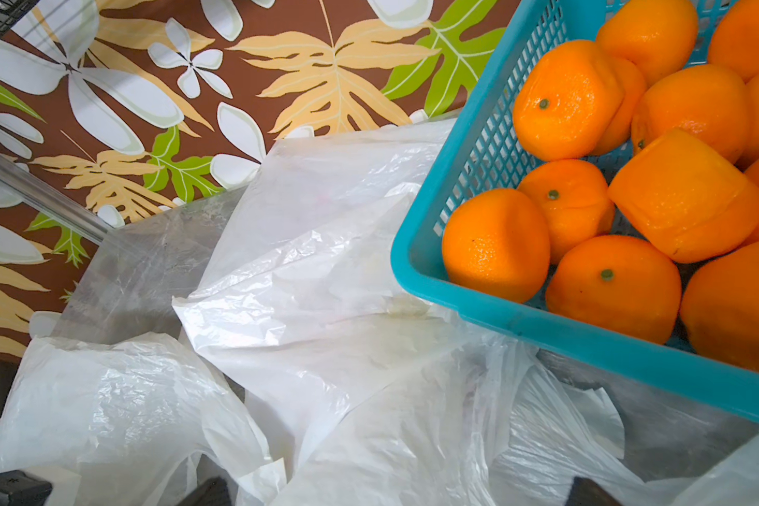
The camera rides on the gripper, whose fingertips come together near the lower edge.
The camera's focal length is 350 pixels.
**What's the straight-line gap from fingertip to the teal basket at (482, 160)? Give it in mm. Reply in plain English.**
Straight-line range from the fingertips to the teal basket at (482, 160): 238 mm.

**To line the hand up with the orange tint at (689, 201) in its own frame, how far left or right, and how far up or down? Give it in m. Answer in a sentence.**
To line the gripper up with the orange tint at (689, 201) in its own frame, it should move 0.157 m to the right and 0.048 m up.

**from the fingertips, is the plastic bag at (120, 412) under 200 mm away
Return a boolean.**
False

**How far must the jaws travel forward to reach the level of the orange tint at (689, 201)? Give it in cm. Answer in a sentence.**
The orange tint at (689, 201) lies ahead of the gripper tips, along the gripper axis, by 12.9 cm.

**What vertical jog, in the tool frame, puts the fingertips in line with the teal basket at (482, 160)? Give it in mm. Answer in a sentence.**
The up/down move of the end effector in its own frame that lines it up with the teal basket at (482, 160) is 57 mm up.

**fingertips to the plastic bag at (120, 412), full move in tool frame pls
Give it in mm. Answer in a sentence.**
In the end effector's own frame, reaching the plastic bag at (120, 412) takes a move of 242 mm to the left, 130 mm down and 165 mm forward.

